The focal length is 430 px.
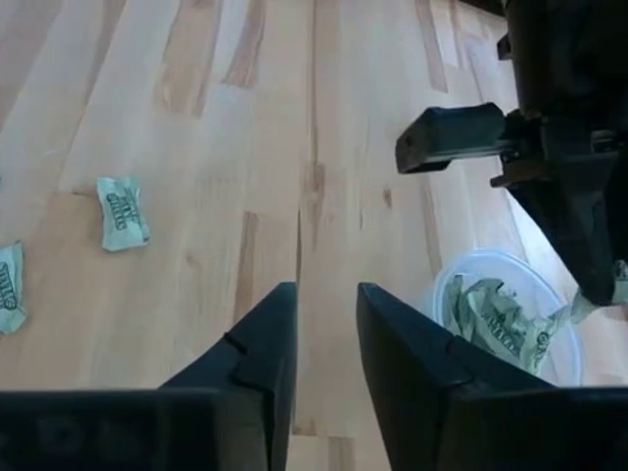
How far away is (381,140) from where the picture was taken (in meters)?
0.418

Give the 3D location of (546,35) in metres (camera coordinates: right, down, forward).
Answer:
(0.103, -0.089, 0.192)

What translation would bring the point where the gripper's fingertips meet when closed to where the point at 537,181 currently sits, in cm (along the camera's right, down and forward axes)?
(10.2, -4.4, 10.0)

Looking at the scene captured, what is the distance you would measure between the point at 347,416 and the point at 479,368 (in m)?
0.241

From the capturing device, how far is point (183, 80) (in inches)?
14.36

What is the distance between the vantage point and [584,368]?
376 mm

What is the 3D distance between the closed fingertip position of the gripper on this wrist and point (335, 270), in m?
0.223

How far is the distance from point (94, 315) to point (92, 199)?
0.273 feet

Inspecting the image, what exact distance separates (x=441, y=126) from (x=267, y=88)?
0.256 m

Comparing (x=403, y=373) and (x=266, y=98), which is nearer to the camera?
(x=403, y=373)

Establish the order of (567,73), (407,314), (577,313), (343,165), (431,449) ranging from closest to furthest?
(431,449)
(407,314)
(567,73)
(577,313)
(343,165)

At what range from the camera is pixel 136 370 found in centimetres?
25.0

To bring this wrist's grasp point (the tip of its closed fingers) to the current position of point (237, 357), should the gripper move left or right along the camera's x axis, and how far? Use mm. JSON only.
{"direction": "left", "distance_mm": 18}

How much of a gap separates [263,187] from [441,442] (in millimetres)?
295

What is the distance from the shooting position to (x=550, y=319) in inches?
10.18

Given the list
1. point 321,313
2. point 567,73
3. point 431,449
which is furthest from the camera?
point 321,313

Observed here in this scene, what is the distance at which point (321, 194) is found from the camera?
36.1 centimetres

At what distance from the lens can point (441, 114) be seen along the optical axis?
0.585ft

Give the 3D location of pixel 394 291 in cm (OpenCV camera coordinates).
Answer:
(6.4, 4.4, 34.3)

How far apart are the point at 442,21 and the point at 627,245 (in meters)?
0.460

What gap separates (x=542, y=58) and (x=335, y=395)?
227mm

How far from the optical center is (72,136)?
0.995 ft

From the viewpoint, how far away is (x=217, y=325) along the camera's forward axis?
280 mm

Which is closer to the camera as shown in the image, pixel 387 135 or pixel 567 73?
pixel 567 73

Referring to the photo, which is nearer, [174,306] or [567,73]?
[567,73]

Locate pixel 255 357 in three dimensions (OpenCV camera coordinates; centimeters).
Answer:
(-0.9, 1.9, 6.7)

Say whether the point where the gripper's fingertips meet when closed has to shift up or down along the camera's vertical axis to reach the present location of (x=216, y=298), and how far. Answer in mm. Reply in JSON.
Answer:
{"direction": "down", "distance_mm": 25}
